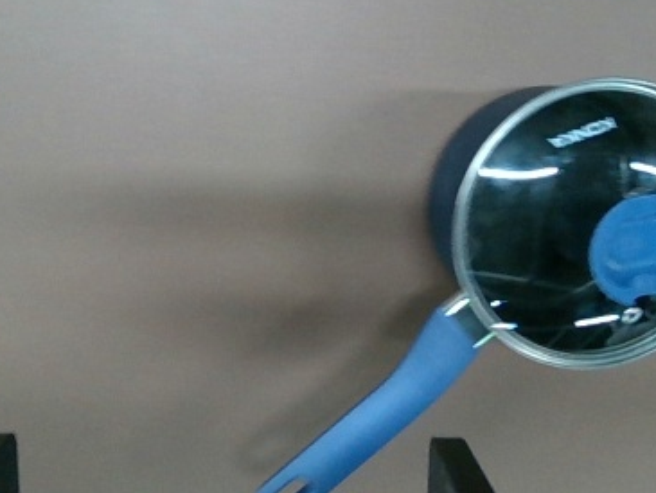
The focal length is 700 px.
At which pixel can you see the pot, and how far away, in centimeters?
(532, 198), 39.2 centimeters

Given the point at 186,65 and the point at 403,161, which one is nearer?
the point at 186,65

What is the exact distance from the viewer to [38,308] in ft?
1.526

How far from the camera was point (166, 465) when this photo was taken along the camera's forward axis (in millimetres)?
510

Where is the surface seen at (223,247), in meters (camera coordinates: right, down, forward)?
(-0.071, 0.000, 0.470)

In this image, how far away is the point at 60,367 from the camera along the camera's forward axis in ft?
1.572

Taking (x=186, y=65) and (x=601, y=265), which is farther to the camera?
(x=186, y=65)

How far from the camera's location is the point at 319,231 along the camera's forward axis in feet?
1.560

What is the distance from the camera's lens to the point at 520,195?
391 mm

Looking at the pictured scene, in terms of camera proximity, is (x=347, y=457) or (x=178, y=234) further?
(x=178, y=234)

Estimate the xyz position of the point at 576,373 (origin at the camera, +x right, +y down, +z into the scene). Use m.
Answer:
(0.178, 0.091, 0.530)

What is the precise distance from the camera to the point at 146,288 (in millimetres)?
471

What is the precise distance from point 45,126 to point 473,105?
0.281 m

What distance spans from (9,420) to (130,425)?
0.085 m

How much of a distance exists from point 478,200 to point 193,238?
0.624 feet

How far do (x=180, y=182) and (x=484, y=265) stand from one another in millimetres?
199

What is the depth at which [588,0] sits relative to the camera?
45.5cm

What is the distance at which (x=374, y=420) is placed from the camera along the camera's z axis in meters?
0.413
